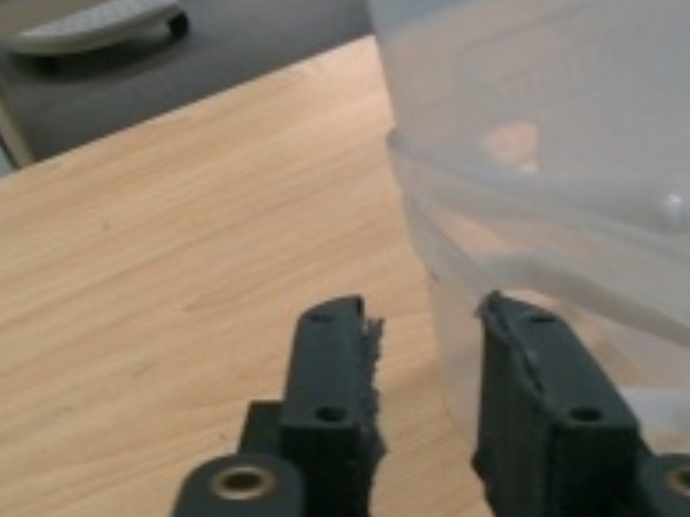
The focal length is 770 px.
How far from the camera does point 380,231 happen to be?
391mm

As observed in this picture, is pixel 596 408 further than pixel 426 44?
No

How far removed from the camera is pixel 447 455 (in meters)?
0.29

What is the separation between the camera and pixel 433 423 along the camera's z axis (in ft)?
0.99

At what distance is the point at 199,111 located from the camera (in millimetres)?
507

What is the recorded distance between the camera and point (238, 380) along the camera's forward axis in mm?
334

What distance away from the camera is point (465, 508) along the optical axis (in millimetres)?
273

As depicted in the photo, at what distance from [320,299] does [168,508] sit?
0.12 meters

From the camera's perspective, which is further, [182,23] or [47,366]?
[182,23]

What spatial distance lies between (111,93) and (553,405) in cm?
186.0

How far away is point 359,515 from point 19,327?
34.4 centimetres

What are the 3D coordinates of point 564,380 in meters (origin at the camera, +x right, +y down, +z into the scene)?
(0.024, 0.014, 0.084)

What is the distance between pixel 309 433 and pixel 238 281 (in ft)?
1.01

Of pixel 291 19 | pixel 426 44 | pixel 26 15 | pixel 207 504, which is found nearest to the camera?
pixel 207 504

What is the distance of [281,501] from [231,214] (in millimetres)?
361

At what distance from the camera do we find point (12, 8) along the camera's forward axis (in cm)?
134.2

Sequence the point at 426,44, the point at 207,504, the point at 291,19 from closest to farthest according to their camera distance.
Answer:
the point at 207,504, the point at 426,44, the point at 291,19

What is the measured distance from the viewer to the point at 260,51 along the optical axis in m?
1.85

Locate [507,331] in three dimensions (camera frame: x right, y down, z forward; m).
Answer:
(0.021, 0.010, 0.100)

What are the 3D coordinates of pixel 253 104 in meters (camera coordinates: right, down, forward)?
(-0.059, -0.098, 0.505)

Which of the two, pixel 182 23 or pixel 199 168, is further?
pixel 182 23

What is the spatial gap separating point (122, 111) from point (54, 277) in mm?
1418

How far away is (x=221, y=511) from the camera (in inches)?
2.58
